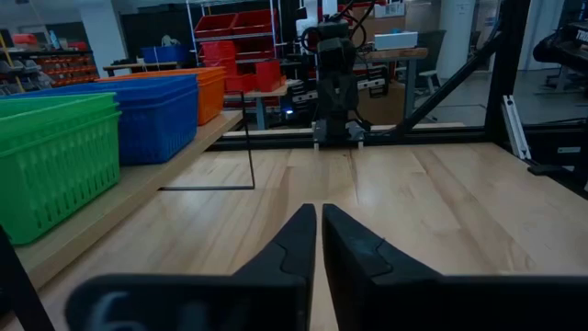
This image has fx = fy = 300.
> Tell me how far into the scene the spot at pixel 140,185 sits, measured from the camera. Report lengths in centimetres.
That's 24.5 cm.
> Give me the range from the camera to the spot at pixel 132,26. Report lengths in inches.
I'd say 167.5 in.
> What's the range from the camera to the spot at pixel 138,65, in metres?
I'd estimate 4.360 m.
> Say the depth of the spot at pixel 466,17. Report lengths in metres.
Its depth is about 4.094 m.
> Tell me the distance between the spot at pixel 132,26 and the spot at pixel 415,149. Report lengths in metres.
About 4.879 m, straight-line.
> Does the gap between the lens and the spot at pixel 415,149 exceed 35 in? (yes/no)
no
